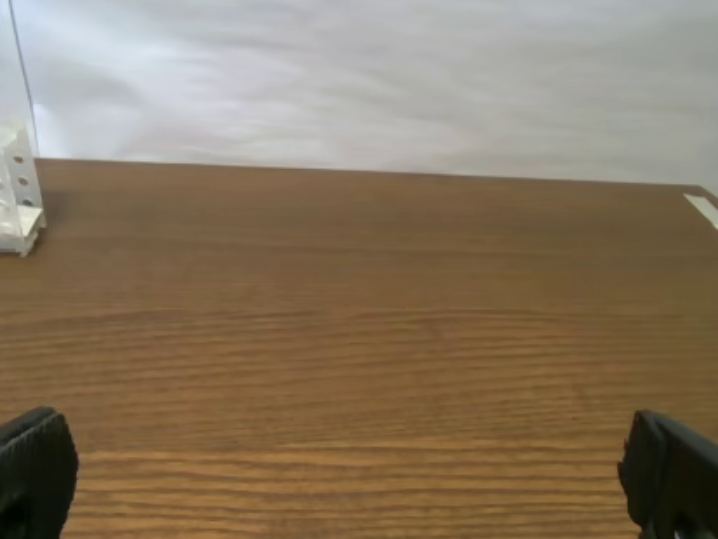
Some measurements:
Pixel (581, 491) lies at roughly 12.1 in from the camera.
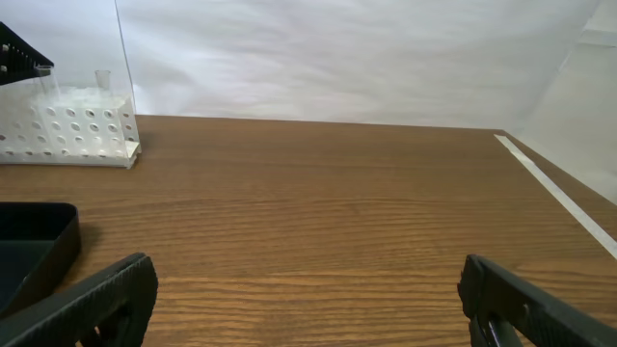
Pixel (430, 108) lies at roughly 26.1 in from the camera.
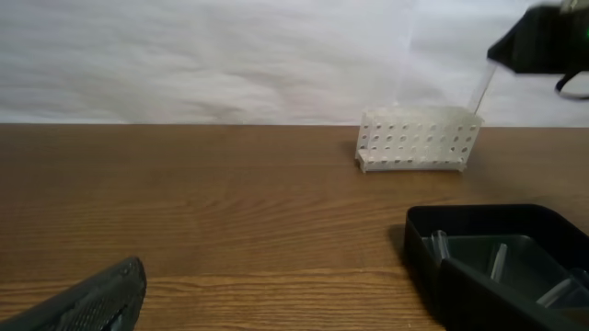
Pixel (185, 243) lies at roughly 13.3 in from the camera.
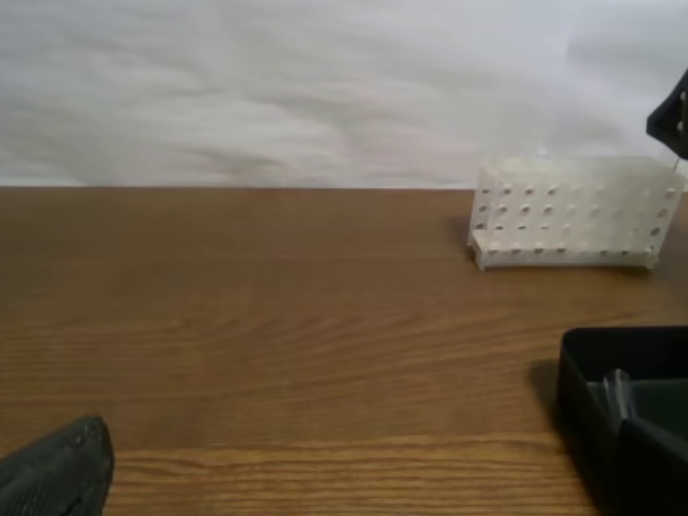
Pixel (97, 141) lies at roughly 23.4 in from the camera.
